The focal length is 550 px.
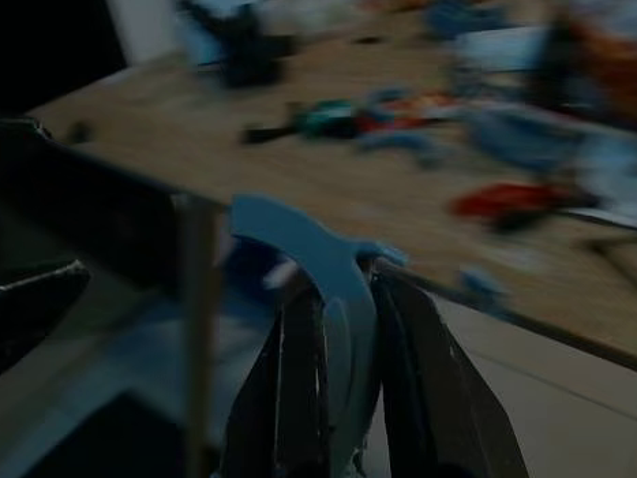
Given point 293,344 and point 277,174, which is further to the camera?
point 277,174

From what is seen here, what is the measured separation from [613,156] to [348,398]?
12.50 inches

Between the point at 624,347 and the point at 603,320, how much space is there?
0.64 inches

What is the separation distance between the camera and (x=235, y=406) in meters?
0.078

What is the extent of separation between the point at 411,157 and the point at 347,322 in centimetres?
30.5

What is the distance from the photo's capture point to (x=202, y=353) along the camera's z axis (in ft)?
2.610

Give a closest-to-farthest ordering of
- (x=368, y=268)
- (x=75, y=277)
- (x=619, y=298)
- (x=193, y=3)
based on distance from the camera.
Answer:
(x=368, y=268) < (x=75, y=277) < (x=619, y=298) < (x=193, y=3)

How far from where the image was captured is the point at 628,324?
0.243 metres

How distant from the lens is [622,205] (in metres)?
0.308

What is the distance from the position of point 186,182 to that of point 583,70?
0.291m

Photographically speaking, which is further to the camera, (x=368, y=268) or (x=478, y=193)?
(x=478, y=193)

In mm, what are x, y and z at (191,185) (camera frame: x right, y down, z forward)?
(-92, -39, 398)

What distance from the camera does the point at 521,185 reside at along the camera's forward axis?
13.19 inches

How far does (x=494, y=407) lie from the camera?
0.076m

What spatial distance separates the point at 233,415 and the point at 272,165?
33.6 cm

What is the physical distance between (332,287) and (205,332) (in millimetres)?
708

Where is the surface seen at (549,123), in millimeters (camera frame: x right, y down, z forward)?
(151, -76, 365)

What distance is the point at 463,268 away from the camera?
11.20 inches

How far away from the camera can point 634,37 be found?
0.368m

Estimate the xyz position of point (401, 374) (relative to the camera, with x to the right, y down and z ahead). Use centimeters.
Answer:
(1.2, 1.9, 8.0)

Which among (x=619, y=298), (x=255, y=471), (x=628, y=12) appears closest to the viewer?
(x=255, y=471)

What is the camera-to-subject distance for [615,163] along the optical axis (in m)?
0.340
